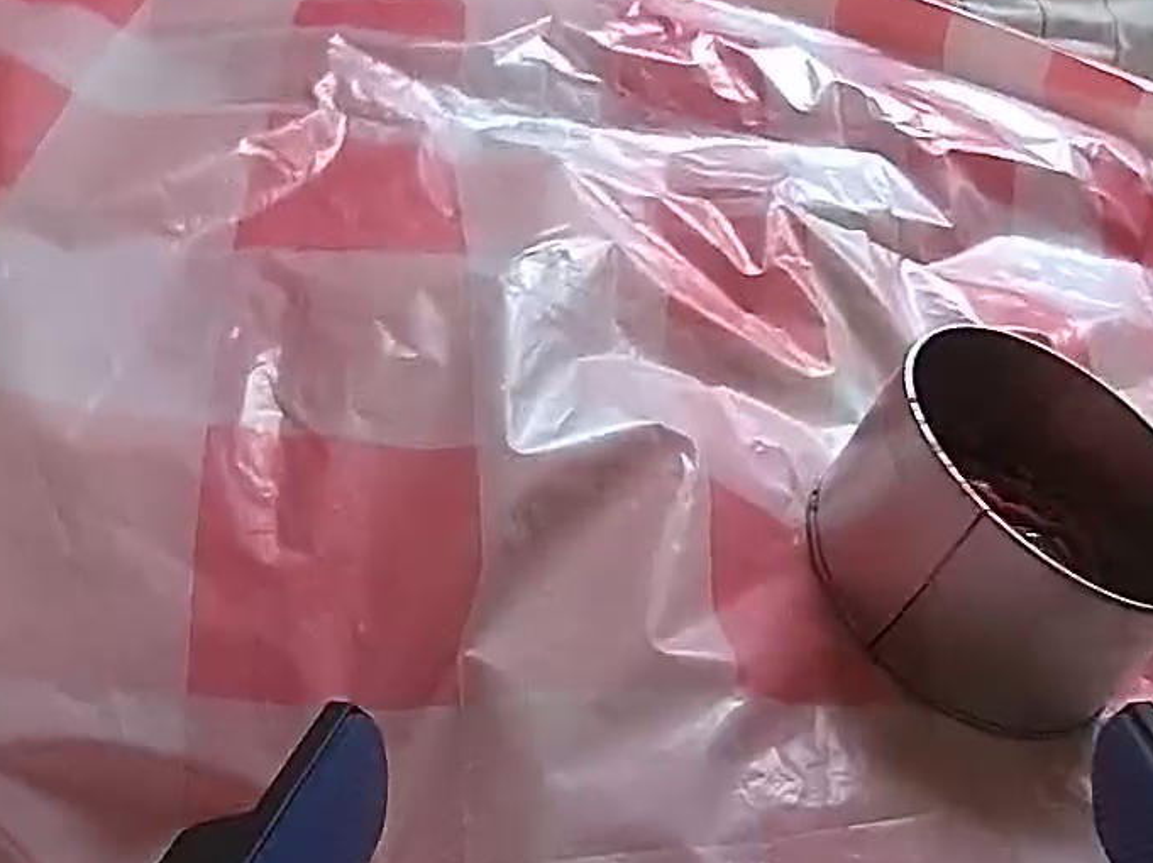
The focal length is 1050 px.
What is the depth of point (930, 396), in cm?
26.5
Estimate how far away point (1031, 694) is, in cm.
23.3
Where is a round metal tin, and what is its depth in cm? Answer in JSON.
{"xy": [1013, 550], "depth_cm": 21.3}
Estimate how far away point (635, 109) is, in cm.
33.6
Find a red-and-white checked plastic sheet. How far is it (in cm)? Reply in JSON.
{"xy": [65, 423], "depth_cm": 16.9}
